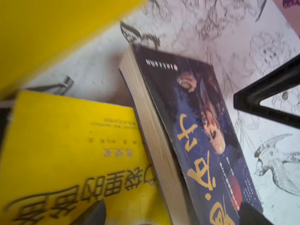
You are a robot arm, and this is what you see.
The dark book located at [208, 139]: left or right of the hand? Answer: Right
Tell me the distance from the viewpoint to the dark book located at [208, 139]. (Unit: cm) Answer: 16.2 centimetres
